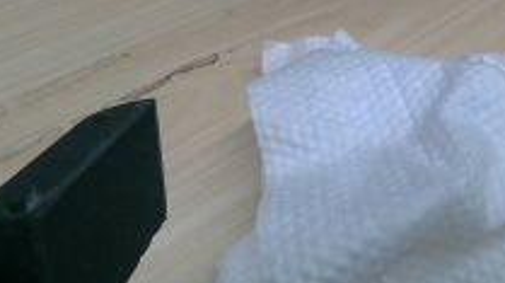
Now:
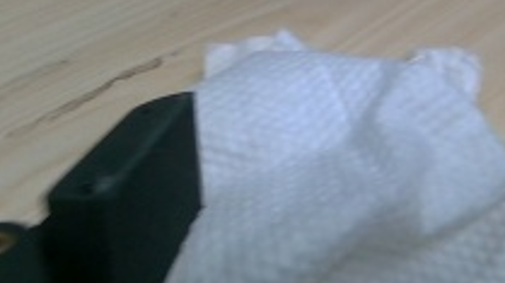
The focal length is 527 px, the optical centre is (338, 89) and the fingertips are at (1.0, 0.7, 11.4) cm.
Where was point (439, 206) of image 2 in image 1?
[503, 203]
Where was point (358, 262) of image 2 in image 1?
[417, 256]
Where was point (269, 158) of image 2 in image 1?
[333, 150]
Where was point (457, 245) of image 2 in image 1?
out of view
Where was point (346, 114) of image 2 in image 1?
[408, 111]
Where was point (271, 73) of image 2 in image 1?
[334, 69]
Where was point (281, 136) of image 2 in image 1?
[344, 130]
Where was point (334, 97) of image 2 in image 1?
[396, 94]
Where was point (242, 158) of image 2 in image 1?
[306, 149]
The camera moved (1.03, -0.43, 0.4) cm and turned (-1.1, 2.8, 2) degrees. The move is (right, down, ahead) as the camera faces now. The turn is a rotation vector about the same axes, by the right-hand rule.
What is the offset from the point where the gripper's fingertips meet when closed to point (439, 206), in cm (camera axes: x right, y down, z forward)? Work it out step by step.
In image 1: (503, 203)
Lens distortion: small
With the camera's turn undone = (503, 203) rotated by (1.1, -2.8, -2) degrees = (478, 186)
Parallax in x = 478 − 439 = 39 px
Pixels from centre = 478 − 338 = 140 px
Depth = (focal length × move right − pixels from centre × move ahead) / parallax = (527 × 1.03 − 140 × 0.4) / 39 = (542.81 − 56) / 39 = 486.81 / 39 = 12.5 cm
Right of the camera = (x − centre x) × depth / focal length = (439 − 338) × 12.5 / 527 = 2.4 cm
Down from the camera = (y − centre y) × depth / focal length = (206 − 89) × 12.5 / 527 = 2.8 cm
From the fingertips = (right, down, depth) − fingertips = (2.4, 2.8, 12.5) − (1.0, 0.7, 11.4) = (1.4, 2.1, 1.1) cm
Between the fingers? no
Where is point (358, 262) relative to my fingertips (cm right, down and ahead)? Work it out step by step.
In image 1: (417, 256)
Lens distortion: small
With the camera's turn undone = (417, 256) rotated by (1.1, -2.8, -2) degrees = (396, 242)
Parallax in x = 396 − 358 = 38 px
Pixels from centre = 396 − 338 = 58 px
Depth = (focal length × move right − pixels from centre × move ahead) / parallax = (527 × 1.03 − 58 × 0.4) / 38 = (542.81 − 23.2) / 38 = 519.61 / 38 = 13.7 cm
Right of the camera = (x − centre x) × depth / focal length = (358 − 338) × 13.7 / 527 = 0.5 cm
Down from the camera = (y − centre y) × depth / focal length = (262 − 89) × 13.7 / 527 = 4.5 cm
From the fingertips = (right, down, depth) − fingertips = (0.5, 4.5, 13.7) − (1.0, 0.7, 11.4) = (-0.5, 3.8, 2.3) cm
Between the fingers? no
